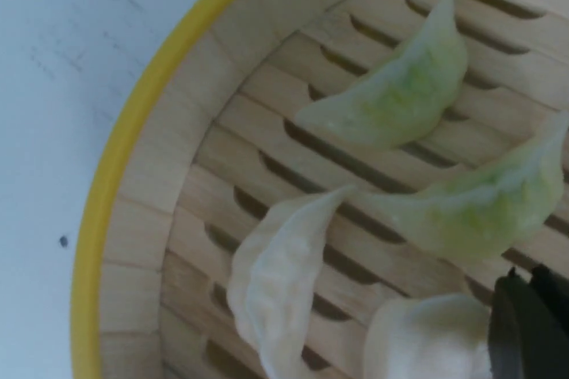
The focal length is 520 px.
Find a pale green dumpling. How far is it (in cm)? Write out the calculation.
Location: (385, 112)
Opposite edges: (382, 65), (433, 126)
Size in pixels = sqrt((433 - 382)^2 + (126 - 65)^2) = 80 px
Physical size ≈ 2.4 cm
Depth = focal length * physical size / size in pixels = 520 * 2.4 / 80 = 15.6 cm
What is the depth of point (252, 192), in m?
0.17
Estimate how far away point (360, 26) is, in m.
0.17
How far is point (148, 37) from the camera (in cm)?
21.7
